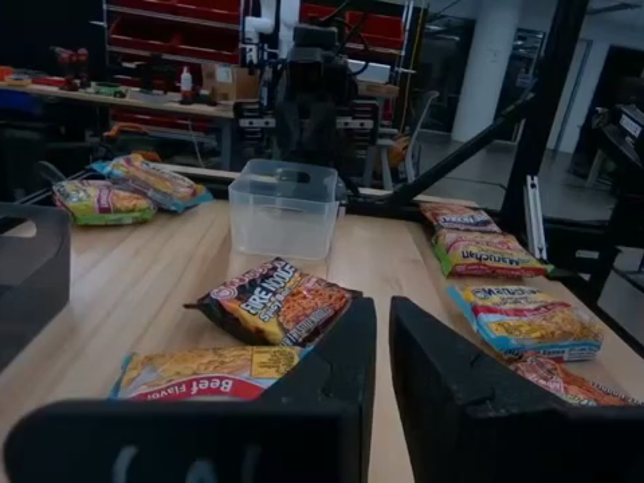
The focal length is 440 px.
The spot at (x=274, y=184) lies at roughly 66.8 cm from the camera.
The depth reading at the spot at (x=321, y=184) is 68.0 cm.
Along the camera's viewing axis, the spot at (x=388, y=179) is 274.3 cm out.
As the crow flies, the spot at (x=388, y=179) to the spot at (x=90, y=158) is 167.8 cm.
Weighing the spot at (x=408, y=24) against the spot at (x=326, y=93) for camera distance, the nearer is the spot at (x=326, y=93).
